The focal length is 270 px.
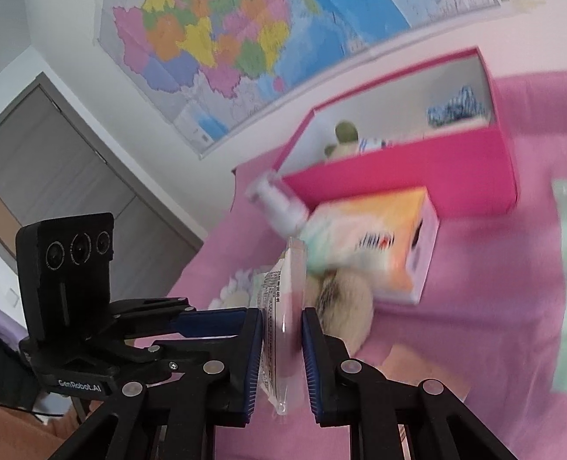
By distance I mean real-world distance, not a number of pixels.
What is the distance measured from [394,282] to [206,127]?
27.34 inches

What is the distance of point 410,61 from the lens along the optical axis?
28.7 centimetres

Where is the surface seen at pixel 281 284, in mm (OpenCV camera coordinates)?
(-1, 23, 110)

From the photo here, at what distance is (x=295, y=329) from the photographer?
0.341 ft

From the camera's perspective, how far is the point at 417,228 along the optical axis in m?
0.19

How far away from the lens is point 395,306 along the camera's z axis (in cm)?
19.6

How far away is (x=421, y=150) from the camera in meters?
0.18

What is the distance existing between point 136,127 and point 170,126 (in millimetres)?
314

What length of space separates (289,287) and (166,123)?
902 mm

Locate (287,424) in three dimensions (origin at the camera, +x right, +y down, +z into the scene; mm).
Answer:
(4, 159, 178)

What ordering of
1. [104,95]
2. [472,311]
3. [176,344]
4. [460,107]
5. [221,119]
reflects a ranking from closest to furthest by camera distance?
[176,344], [472,311], [460,107], [221,119], [104,95]

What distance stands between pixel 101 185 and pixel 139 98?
732mm

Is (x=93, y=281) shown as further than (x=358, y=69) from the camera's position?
No

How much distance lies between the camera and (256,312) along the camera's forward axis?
0.11m

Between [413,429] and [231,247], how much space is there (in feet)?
1.54

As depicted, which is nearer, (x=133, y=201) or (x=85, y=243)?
(x=85, y=243)

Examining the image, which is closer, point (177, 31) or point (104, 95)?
point (177, 31)

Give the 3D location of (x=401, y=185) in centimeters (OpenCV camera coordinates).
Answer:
(10.4, -4.1, 22.0)

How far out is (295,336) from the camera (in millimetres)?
104

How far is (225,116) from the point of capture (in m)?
0.62

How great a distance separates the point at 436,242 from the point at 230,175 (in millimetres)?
742

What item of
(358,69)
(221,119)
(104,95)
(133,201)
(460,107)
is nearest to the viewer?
(460,107)

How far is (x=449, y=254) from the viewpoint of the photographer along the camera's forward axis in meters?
0.20
